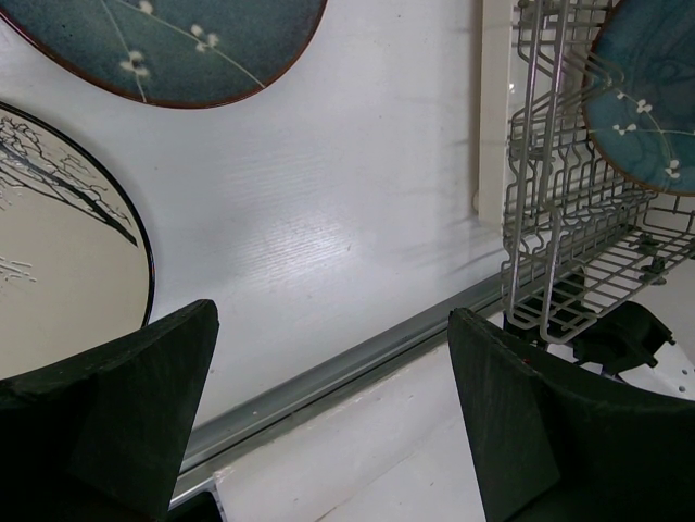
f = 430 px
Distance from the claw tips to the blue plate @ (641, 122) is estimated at 0.436m.
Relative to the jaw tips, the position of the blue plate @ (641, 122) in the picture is higher.
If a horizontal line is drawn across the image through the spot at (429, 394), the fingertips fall above it.
